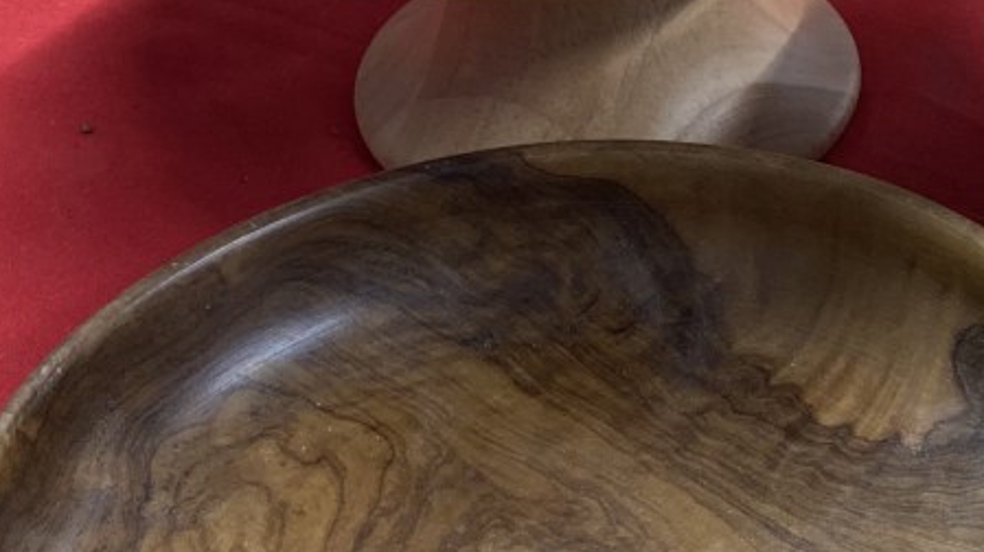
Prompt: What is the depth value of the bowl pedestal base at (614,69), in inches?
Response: Estimated at 25.1 inches.

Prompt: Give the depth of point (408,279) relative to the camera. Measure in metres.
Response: I'd estimate 0.588 metres.

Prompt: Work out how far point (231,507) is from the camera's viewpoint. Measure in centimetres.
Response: Approximately 55.5 centimetres.

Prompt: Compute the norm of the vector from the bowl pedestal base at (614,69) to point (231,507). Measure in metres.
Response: About 0.129 metres.

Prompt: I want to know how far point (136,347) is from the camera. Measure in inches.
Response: I'd estimate 22.0 inches.

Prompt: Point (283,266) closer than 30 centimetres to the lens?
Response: nope

